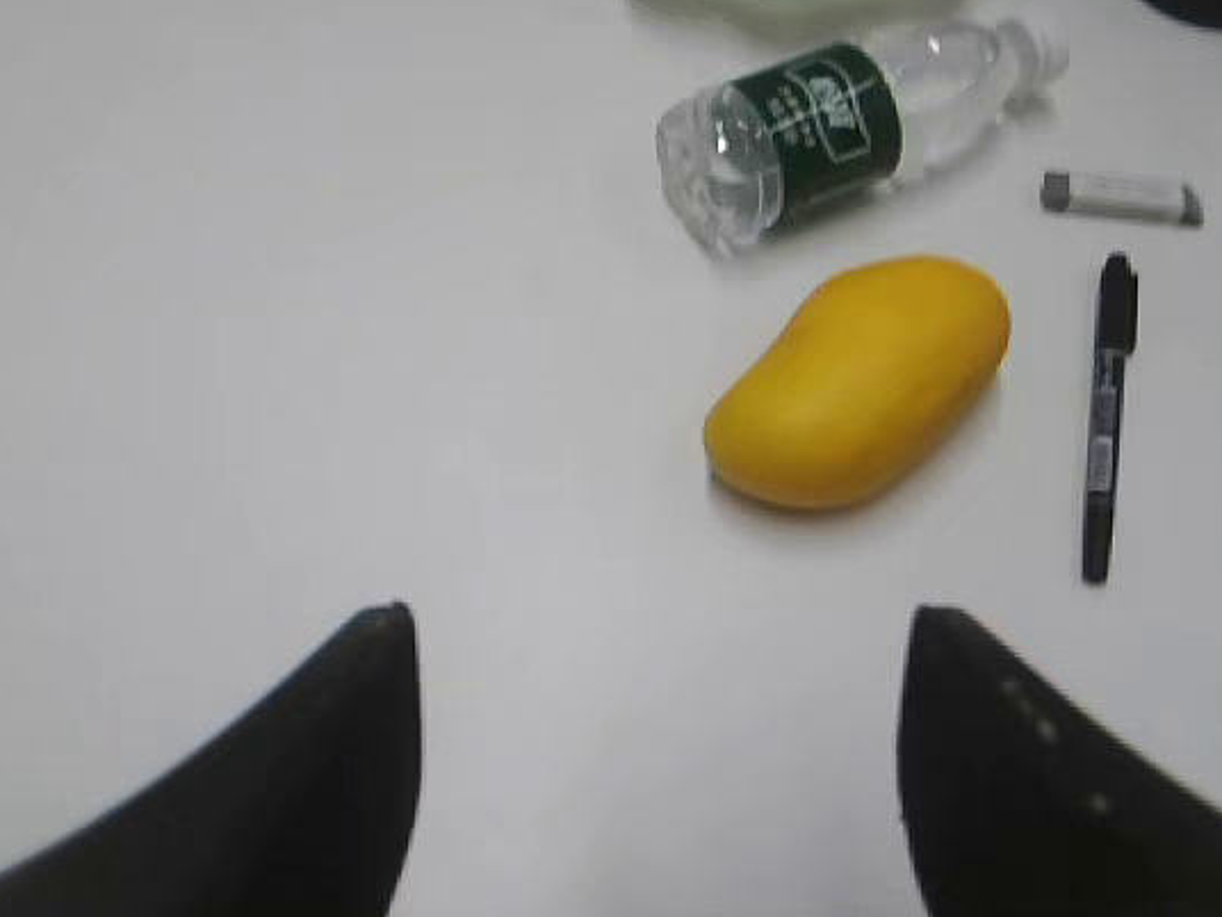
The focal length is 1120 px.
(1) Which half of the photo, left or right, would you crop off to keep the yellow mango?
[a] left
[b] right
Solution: [a] left
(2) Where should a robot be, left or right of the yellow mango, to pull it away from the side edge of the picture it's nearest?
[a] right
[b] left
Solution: [b] left
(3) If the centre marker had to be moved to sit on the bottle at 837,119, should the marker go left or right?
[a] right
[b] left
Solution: [a] right
